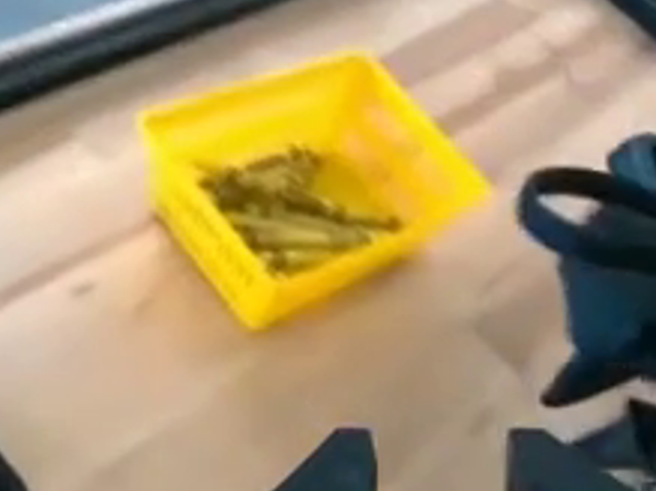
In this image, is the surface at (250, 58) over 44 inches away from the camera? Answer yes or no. no
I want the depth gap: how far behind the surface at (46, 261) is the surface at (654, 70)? 11.5 inches
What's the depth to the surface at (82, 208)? 19.2 inches
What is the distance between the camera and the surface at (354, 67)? 21.4 inches
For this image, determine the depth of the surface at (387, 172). 21.7 inches
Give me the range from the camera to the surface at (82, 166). 19.9 inches
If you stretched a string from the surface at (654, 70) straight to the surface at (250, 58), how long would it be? 13.3 inches
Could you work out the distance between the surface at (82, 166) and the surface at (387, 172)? 6.5 inches
